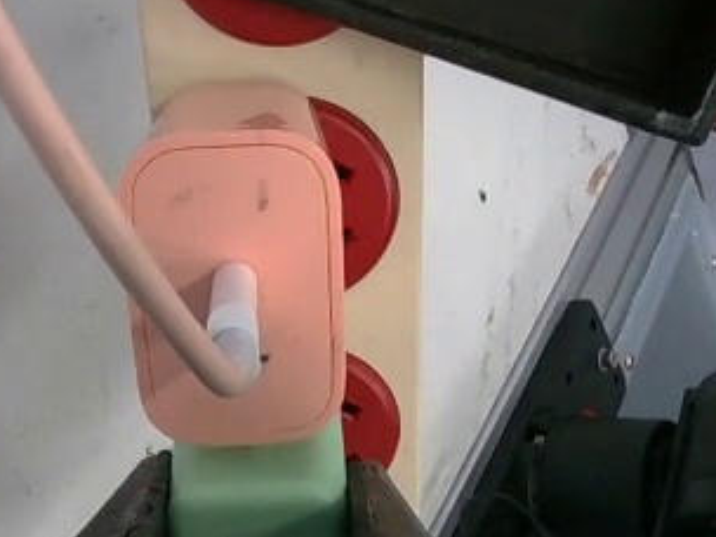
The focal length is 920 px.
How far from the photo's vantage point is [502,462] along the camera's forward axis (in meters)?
0.415

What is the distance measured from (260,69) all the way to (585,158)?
0.411 m

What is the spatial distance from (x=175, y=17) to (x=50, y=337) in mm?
137

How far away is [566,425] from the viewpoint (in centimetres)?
42.6

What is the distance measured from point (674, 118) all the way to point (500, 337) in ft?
1.045

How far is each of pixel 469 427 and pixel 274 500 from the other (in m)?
0.303

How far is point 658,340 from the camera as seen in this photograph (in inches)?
22.75

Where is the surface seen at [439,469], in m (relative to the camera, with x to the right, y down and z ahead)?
(0.035, 0.087, 0.396)

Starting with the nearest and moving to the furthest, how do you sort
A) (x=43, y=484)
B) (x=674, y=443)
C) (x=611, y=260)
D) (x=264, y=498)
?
(x=264, y=498), (x=43, y=484), (x=674, y=443), (x=611, y=260)

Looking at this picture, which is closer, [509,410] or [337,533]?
[337,533]

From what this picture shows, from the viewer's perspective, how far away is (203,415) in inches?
4.73

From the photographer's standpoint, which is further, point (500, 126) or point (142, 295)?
point (500, 126)

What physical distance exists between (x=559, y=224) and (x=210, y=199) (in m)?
0.403

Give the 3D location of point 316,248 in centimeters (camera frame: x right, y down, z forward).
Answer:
(-0.5, -0.2, 11.7)

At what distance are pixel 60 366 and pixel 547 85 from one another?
17.1cm

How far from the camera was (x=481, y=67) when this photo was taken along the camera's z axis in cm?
13.5

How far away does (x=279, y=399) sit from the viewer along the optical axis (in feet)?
0.394

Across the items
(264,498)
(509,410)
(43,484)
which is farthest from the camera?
(509,410)

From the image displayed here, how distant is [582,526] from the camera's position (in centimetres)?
40.1

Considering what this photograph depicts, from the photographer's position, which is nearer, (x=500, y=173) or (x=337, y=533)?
(x=337, y=533)

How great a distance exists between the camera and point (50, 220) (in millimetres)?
255

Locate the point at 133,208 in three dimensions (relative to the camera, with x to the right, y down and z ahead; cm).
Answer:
(-2.8, -0.7, 11.4)

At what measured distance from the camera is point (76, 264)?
26.0 centimetres
